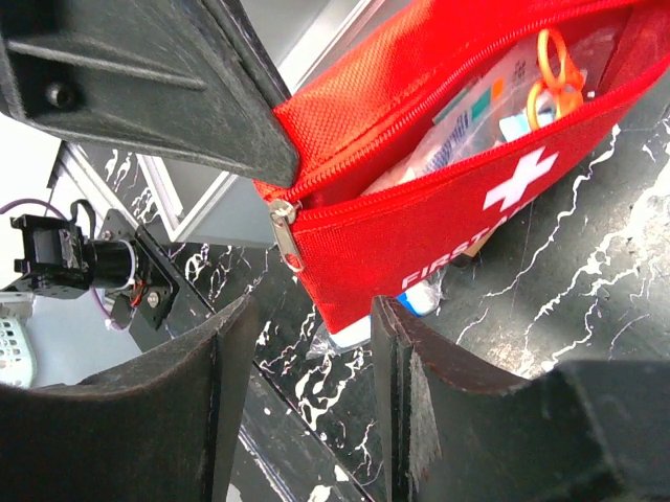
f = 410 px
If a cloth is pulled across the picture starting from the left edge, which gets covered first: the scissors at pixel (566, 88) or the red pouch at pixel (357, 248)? the red pouch
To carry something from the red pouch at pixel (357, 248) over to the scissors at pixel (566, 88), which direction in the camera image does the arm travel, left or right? right
